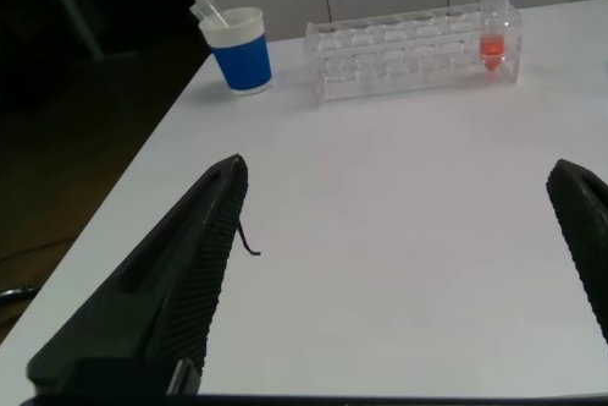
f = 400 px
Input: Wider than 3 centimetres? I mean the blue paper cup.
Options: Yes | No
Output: Yes
